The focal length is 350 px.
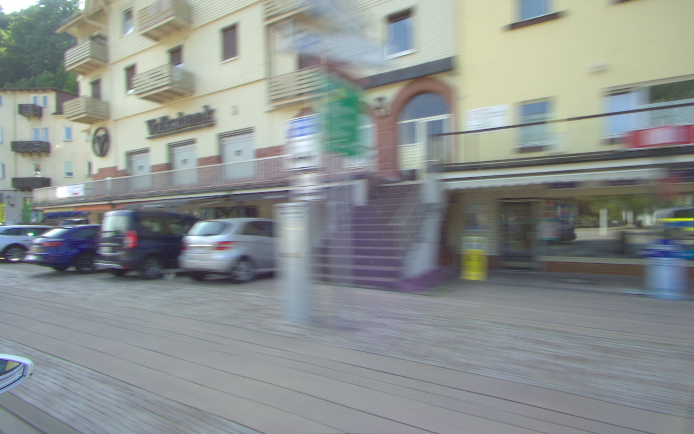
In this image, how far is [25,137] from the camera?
3837cm

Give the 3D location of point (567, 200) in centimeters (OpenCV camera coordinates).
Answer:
(673, -67, 1086)

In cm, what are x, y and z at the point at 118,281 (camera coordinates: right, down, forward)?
(-582, 141, 900)

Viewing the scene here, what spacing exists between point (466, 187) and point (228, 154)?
40.8 ft

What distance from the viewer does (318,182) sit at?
523cm

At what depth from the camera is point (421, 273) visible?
8.40 m

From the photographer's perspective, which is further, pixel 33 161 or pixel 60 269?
pixel 33 161

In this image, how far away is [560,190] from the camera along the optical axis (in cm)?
1024

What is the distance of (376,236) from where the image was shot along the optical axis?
8.91 m

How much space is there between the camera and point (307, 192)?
5314 mm

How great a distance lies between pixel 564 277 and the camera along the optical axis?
9854mm

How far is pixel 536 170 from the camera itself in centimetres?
851

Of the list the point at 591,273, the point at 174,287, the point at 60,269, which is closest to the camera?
the point at 174,287

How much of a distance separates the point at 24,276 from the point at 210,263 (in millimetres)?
6105

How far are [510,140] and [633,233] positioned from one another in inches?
166

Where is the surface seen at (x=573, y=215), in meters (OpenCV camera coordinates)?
(6.93, -0.24, 10.88)

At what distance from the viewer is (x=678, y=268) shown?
734cm

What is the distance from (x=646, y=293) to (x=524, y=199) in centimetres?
445

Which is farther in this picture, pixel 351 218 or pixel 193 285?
pixel 351 218

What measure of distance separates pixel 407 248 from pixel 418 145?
6132 mm

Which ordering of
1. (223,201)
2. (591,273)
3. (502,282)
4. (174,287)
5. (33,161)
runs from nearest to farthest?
(174,287)
(502,282)
(591,273)
(223,201)
(33,161)

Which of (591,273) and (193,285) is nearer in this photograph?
(193,285)

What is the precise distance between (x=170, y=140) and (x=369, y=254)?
1586cm
